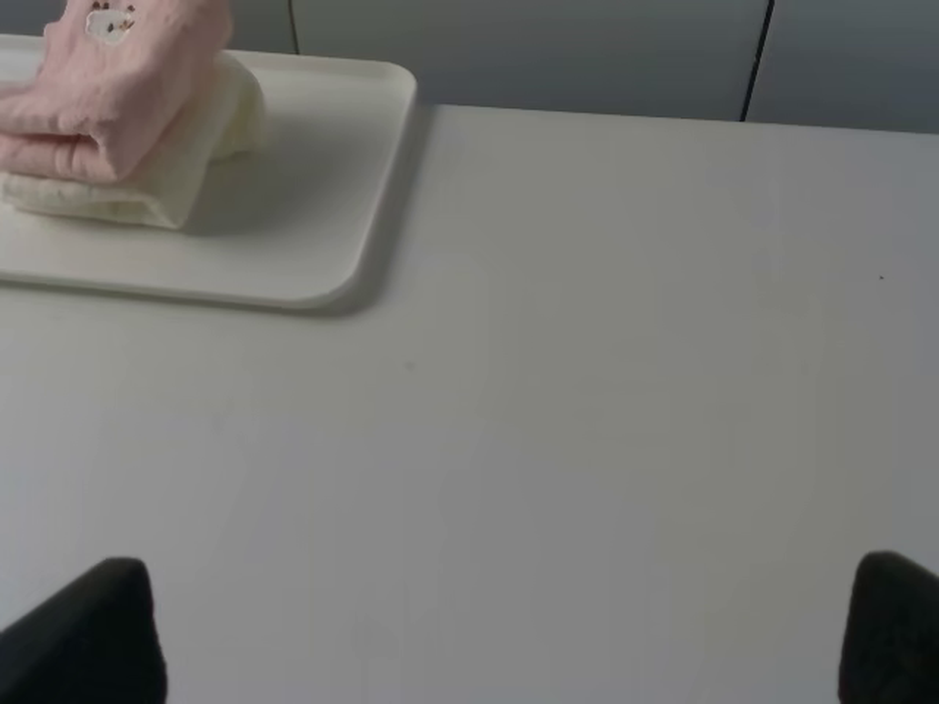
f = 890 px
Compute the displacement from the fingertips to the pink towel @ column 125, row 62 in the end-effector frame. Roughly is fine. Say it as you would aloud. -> Seventeen centimetres to the left, then three centimetres up, then thirty-nine centimetres forward.
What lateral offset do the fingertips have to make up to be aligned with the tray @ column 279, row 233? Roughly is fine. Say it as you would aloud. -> Ten centimetres to the left.
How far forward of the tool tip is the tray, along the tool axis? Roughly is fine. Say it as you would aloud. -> Forty-two centimetres.
